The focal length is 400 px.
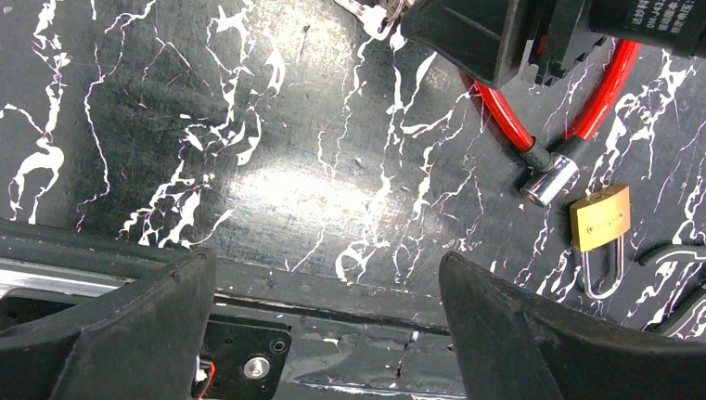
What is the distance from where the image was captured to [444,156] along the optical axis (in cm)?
31.5

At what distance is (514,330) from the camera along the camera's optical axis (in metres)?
0.089

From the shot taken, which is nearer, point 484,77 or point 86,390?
point 86,390

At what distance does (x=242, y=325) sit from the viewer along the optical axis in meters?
0.301

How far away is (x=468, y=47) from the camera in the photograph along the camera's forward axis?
212mm

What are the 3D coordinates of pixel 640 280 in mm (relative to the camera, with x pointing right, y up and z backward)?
(301, -85, -429)

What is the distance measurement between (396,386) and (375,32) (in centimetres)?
30.3

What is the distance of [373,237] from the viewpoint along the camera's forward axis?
316 millimetres

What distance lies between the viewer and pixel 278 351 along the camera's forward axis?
12.43 inches

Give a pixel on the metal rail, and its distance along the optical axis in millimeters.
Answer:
[57, 274], 254 millimeters

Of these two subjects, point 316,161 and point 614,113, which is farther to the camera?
point 614,113

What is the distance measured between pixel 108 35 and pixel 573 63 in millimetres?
247

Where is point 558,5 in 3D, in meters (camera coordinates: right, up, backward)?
(0.082, 0.077, -0.165)

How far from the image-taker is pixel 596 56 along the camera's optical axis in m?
0.332

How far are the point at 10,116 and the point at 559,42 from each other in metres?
0.288

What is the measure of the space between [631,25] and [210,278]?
0.188 m

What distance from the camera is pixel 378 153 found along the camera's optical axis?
0.975 ft

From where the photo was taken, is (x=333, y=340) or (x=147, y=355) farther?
(x=333, y=340)
